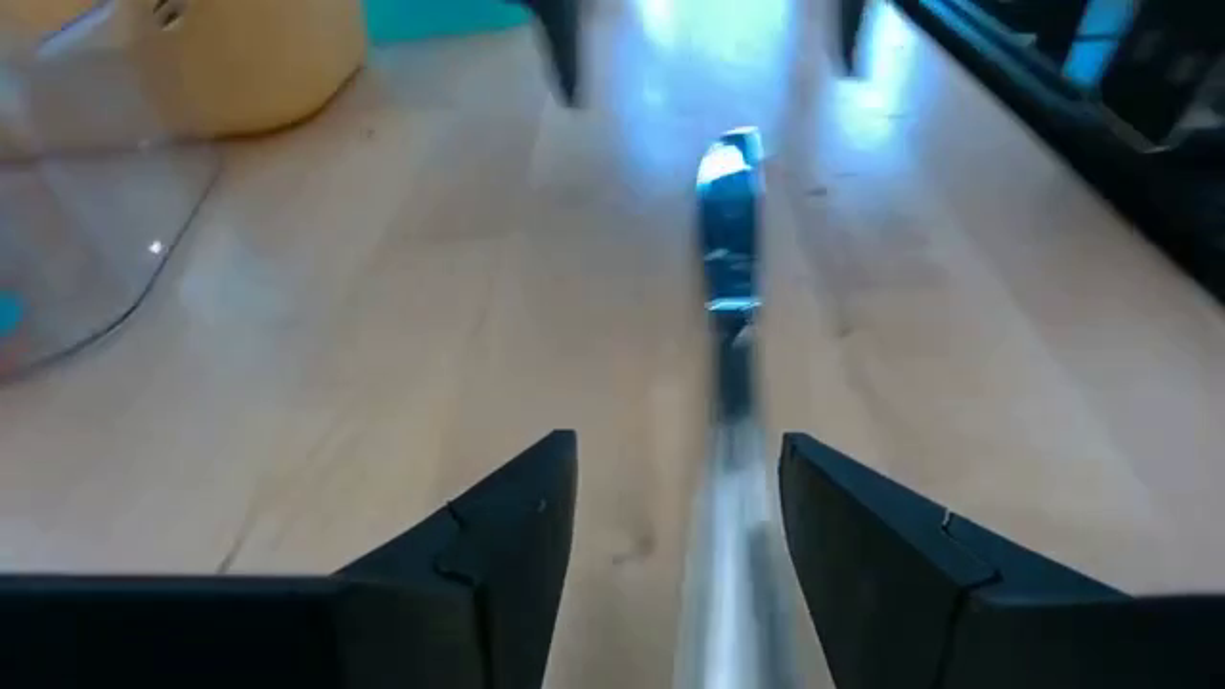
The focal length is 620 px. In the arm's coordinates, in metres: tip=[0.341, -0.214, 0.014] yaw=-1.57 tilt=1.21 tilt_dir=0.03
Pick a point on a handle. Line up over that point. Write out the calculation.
Handle: pixel (734, 477)
Spot straight below the gripper: (676, 535)
Gap right in the picture ≈ 0.014 m
Gap up in the picture ≈ 0.013 m
Picture right, in the arm's axes = (cos(yaw), sin(yaw)) = (cos(-1.57), sin(-1.57)) = (0.001, -1.000)
Picture up, in the arm's axes = (-sin(yaw), cos(yaw)) = (1.000, 0.001)
Move = gap right · picture right + gap up · picture up = 0.014 · (0.001, -1.000) + 0.013 · (1.000, 0.001) = (0.013, -0.014) m
Goal = tip + move = (0.341, -0.214) + (0.013, -0.014) = (0.354, -0.228) m
Length of the move = √(0.013² + (-0.014)²) = 0.019 m
Lined up already (within 0.02 m)? 0.019 < 0.02, so yes
